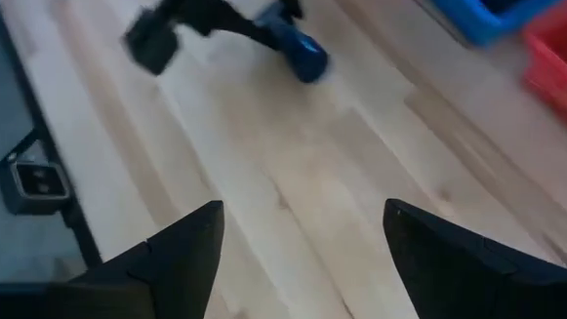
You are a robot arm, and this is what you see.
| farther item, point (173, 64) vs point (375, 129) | point (173, 64) |
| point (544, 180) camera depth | 0.205 m |
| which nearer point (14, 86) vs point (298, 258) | point (298, 258) |
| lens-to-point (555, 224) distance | 0.199 m |
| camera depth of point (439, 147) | 0.228 m |
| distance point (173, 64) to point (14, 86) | 0.235 m |
